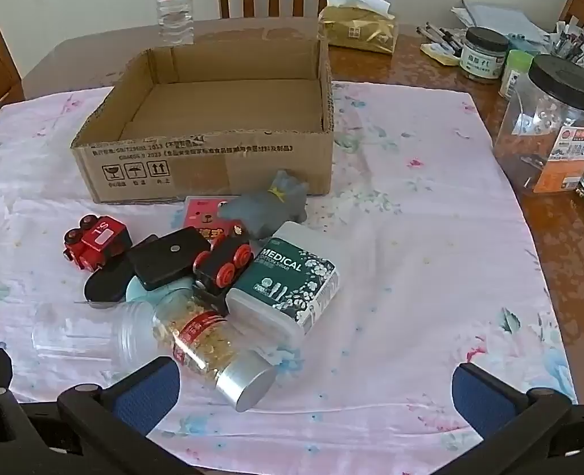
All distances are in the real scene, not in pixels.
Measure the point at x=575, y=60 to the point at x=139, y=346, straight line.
615 mm.
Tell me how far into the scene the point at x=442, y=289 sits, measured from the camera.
343 mm.
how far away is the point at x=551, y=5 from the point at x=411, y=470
1703 mm.
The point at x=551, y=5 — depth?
1223 mm.
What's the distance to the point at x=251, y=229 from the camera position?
345 mm.
